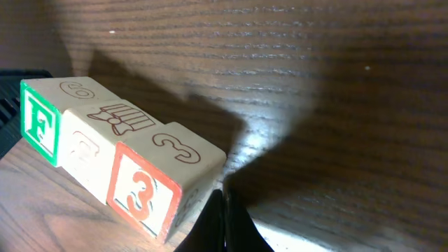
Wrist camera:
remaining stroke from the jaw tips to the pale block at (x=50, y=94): 1.9 centimetres.
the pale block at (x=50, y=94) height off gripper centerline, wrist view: Up by 4.3 centimetres.
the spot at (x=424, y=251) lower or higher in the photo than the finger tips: Lower.
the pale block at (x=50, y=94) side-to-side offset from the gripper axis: Left by 7.2 centimetres.
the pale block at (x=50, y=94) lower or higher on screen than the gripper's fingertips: Higher.
